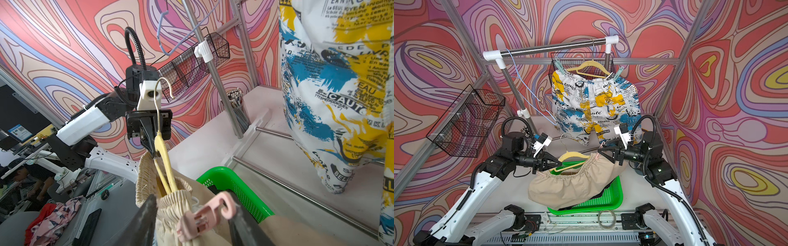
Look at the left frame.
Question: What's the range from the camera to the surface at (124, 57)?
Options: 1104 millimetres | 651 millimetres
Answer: 651 millimetres

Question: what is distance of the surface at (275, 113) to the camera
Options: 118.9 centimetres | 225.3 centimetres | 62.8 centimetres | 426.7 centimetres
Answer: 62.8 centimetres

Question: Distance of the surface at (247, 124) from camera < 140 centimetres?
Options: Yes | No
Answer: Yes

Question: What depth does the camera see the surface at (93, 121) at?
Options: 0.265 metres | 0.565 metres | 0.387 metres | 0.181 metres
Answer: 0.387 metres

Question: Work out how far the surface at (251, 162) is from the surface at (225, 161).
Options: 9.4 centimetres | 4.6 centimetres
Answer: 9.4 centimetres

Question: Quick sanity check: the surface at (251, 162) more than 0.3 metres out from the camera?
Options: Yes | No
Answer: Yes

